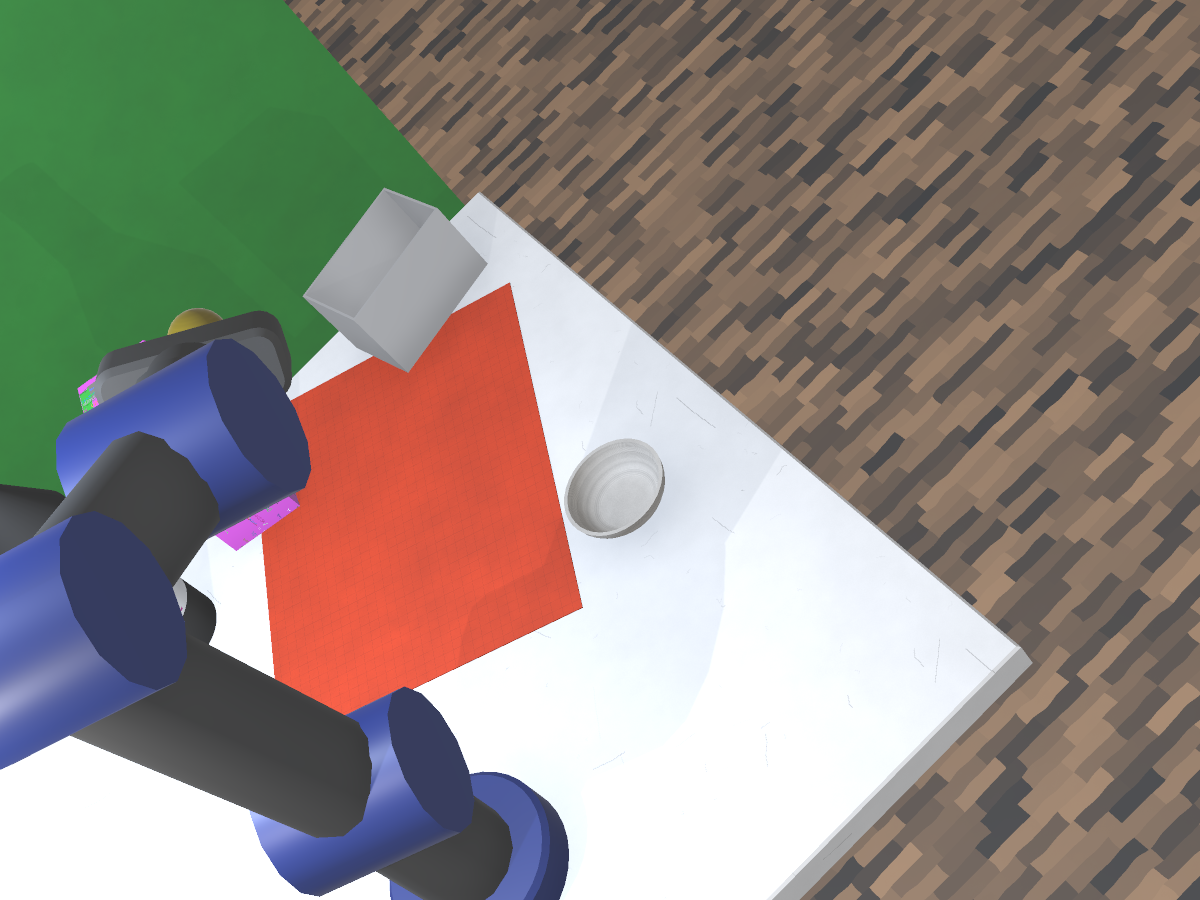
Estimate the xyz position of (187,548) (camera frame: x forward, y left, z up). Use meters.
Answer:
(1.029, 0.227, -0.054)

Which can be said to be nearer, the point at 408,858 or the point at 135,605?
the point at 135,605

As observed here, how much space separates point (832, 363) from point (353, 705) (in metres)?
0.94

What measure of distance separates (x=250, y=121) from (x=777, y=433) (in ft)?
2.32

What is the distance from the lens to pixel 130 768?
155.4 centimetres

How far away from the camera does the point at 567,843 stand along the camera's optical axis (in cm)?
130.2

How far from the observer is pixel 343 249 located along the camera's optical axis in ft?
5.36

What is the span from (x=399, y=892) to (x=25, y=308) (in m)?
0.88

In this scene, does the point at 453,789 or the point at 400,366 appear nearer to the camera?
the point at 453,789

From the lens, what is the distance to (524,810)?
1297 mm

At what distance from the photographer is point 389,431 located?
1608 millimetres

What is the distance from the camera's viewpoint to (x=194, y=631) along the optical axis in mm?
1569

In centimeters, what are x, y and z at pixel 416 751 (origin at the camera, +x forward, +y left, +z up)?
(117.8, 11.5, -19.0)

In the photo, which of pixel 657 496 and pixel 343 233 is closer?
pixel 657 496

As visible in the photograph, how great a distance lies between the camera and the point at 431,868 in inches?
48.30

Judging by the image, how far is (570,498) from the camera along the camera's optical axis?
143.9cm

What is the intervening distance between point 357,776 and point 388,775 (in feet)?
0.07
